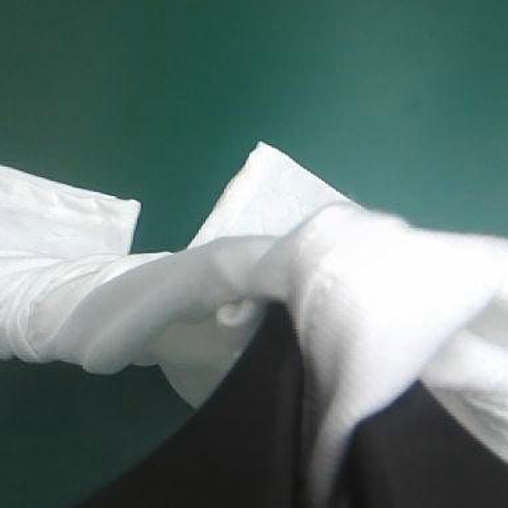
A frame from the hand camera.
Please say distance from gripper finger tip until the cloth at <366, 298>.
2.7 cm
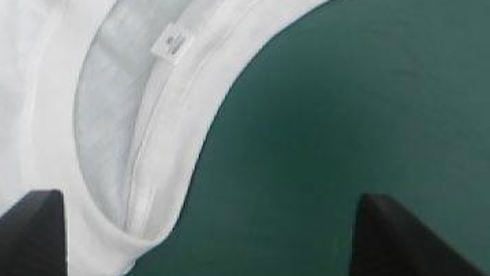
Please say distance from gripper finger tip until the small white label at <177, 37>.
17.5 cm
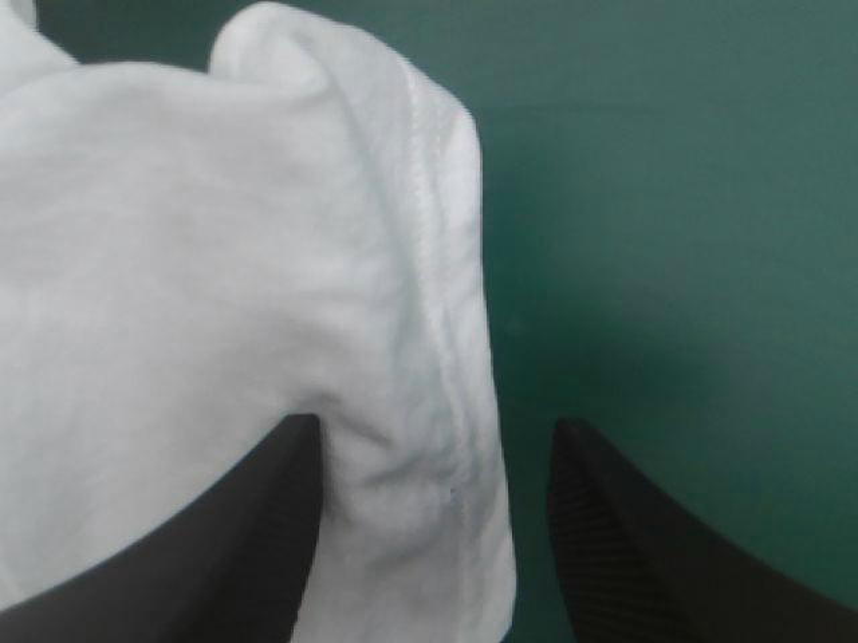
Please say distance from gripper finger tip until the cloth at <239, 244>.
5.5 cm
